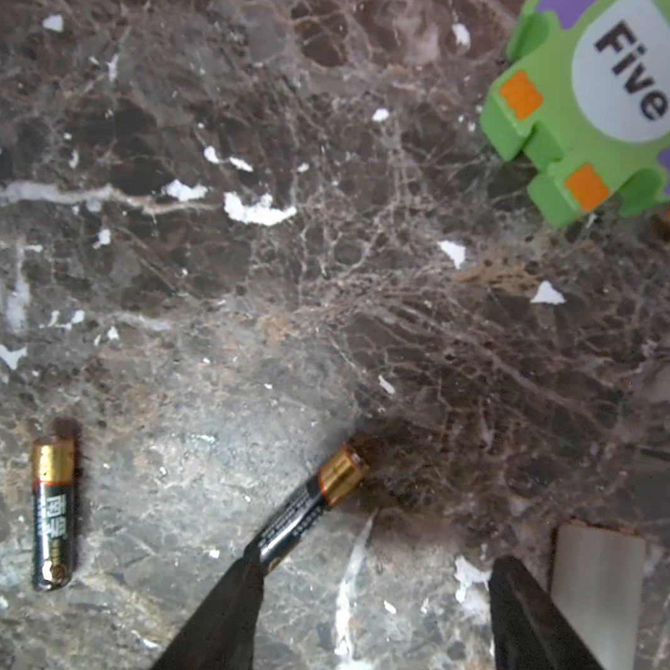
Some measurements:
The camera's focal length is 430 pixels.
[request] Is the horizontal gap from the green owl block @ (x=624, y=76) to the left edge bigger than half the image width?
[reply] Yes.
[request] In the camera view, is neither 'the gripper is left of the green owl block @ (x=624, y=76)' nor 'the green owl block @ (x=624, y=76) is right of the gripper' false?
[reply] Yes.
